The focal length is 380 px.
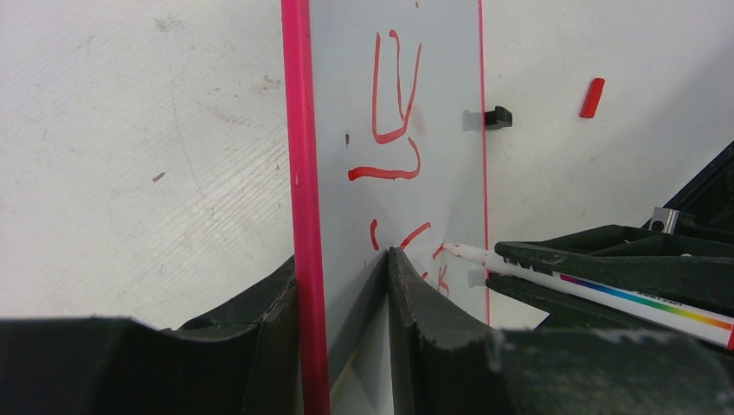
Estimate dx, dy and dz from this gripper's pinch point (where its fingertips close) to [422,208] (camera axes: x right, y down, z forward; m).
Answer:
(0.034, -0.019, 0.035)

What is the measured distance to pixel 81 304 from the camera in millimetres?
318

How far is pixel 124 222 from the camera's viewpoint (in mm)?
319

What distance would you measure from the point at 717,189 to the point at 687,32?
0.555 feet

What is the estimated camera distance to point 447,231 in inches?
8.81

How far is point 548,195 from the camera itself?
1.233ft

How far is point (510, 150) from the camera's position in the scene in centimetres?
36.7

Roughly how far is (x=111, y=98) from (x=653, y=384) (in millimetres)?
383

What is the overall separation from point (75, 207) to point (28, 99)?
93 mm

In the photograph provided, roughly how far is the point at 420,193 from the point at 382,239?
0.049 meters

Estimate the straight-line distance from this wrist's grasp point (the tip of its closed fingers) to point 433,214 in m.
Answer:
0.067

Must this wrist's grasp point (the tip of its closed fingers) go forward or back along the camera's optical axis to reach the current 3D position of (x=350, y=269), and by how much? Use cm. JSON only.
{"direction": "back", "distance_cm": 3.0}

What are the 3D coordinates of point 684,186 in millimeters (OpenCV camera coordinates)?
(345, -28, 399)

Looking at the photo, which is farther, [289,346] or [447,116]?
[447,116]

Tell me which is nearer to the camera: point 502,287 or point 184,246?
point 502,287

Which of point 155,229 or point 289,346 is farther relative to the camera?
point 155,229

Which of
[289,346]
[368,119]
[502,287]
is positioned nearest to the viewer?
[289,346]

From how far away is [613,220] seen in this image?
0.389 meters

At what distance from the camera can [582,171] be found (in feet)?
1.246

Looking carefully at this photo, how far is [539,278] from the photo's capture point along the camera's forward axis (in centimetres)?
16.9

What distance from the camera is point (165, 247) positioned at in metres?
0.325

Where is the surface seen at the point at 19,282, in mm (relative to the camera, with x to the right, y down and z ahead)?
(-289, 59, 310)

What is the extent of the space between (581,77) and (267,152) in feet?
1.045

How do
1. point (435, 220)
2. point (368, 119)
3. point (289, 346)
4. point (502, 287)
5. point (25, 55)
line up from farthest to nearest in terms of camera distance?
point (25, 55), point (435, 220), point (502, 287), point (368, 119), point (289, 346)

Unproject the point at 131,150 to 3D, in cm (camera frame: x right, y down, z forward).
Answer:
(-19.9, -5.2, 31.6)

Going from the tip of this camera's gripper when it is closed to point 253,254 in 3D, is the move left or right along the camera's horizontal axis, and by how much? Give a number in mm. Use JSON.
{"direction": "left", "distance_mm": 96}
